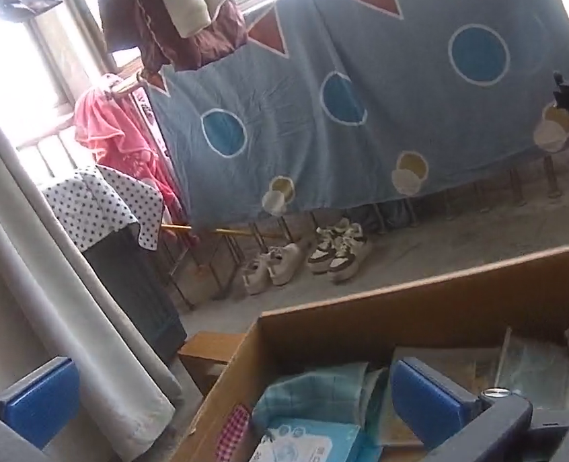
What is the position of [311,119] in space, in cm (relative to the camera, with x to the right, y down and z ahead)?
(10.9, -44.1, 196.1)

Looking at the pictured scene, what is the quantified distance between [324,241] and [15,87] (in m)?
1.665

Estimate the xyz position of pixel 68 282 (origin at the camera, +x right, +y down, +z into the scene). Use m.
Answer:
(-0.602, 0.144, 1.308)

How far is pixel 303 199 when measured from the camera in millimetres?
2142

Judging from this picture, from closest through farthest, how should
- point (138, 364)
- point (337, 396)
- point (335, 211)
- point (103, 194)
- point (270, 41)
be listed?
point (337, 396) < point (138, 364) < point (103, 194) < point (270, 41) < point (335, 211)

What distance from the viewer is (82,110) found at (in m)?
2.281

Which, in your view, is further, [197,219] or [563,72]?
[197,219]

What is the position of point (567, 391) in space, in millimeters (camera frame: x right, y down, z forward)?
(275, 150, 410)

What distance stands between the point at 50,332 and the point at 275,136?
1.214m

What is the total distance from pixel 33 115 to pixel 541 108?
224.7 centimetres

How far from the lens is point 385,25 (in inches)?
66.02

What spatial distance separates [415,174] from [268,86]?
0.677m

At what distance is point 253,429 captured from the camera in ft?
1.757

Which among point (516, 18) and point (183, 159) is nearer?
point (516, 18)

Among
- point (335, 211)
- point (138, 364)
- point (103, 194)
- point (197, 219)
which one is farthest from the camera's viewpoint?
point (197, 219)

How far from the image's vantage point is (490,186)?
6.149ft

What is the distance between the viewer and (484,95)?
1665mm

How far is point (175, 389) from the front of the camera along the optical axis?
1558 mm

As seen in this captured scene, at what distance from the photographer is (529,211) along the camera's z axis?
173.6 centimetres

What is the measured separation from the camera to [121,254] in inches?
67.37

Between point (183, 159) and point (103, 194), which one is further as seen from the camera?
point (183, 159)

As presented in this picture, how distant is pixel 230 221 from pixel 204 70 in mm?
705

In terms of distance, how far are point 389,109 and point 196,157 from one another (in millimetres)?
899
